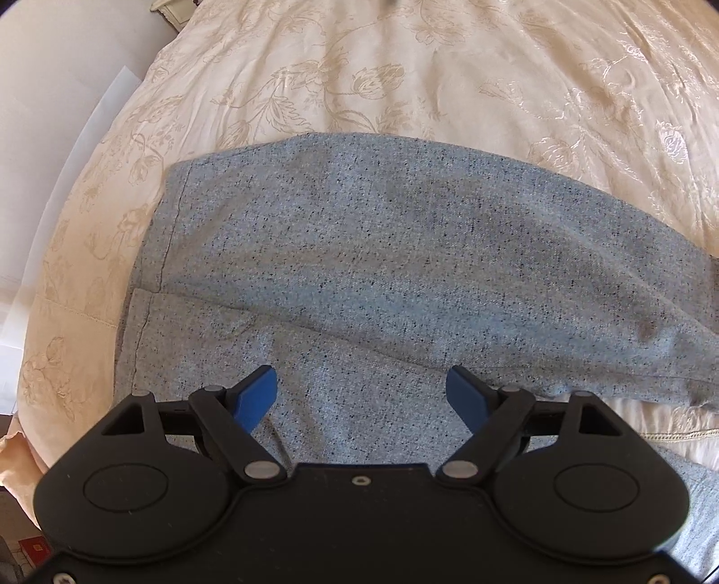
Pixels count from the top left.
Q1. depth of the cream bedspread at <405, 68>
Use centimetres. Just the number.
A1. 29.4

Q2. What's the distance between the spot at <301, 425> and the spot at <412, 423> (centimetres)? Just the number.
A2. 7.9

Q3. Of the two, the spot at <93, 328> and the grey pants at <382, 252>, which one is farther back?
A3. spot at <93, 328>

